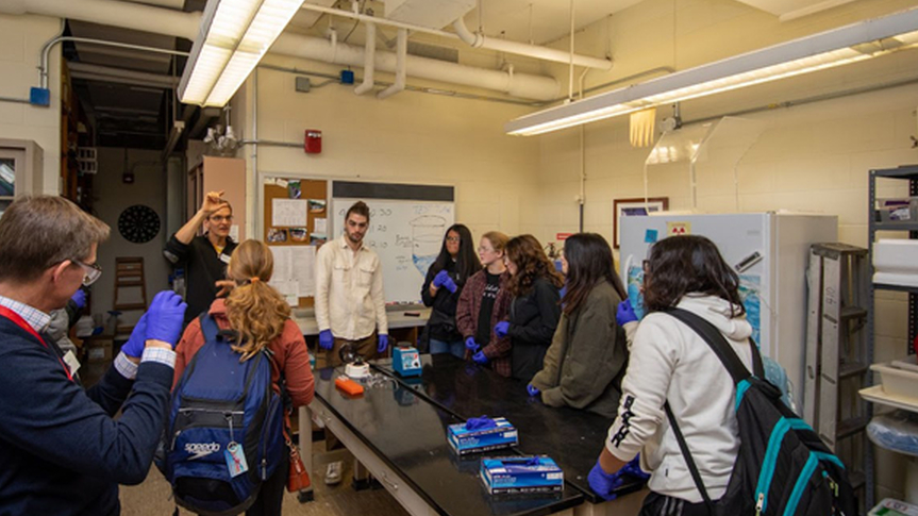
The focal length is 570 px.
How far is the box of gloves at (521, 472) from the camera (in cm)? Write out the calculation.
Edge pixels: (479, 475), (563, 473)
Real span ≈ 24.9 cm
Span in pixels = √((563 - 479)² + (475 - 473)²) = 84 px
Depth = focal length × real span / span in pixels = 570 × 24.9 / 84 = 169.0 cm
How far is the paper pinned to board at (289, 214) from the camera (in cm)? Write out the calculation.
Edge pixels: (271, 213), (307, 213)
Real span ≈ 28.0 cm
Span in pixels = 307 - 271 = 36 px
Depth = focal length × real span / span in pixels = 570 × 28.0 / 36 = 443.3 cm
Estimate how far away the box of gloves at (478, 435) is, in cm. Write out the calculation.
Edge pixels: (447, 439), (517, 429)
Real span ≈ 24.4 cm
Span in pixels = √((517 - 447)² + (439 - 429)²) = 71 px
Depth = focal length × real span / span in pixels = 570 × 24.4 / 71 = 195.9 cm
